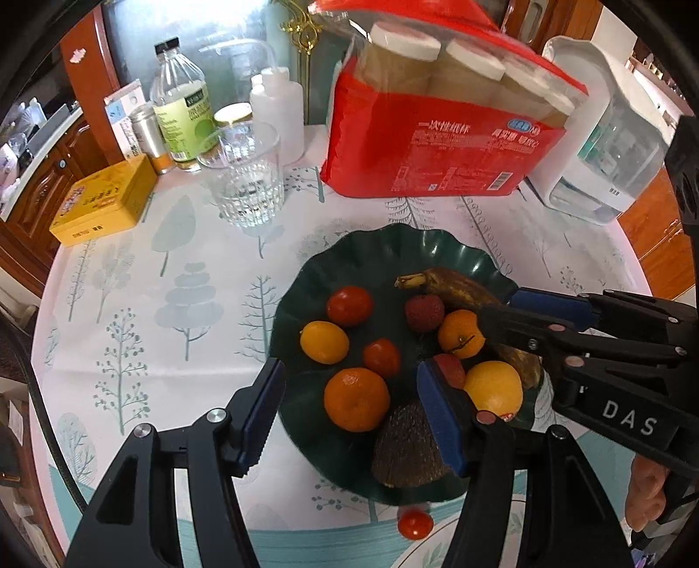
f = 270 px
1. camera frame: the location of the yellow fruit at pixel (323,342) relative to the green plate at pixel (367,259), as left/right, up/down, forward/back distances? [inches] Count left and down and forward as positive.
(1.4, 2.6, -2.0)
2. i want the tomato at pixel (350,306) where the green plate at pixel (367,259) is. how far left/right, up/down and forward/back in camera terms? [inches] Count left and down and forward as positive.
(-0.6, -1.6, 1.5)
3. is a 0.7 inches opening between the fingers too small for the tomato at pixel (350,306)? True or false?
true
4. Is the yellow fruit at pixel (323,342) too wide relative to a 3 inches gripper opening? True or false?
false
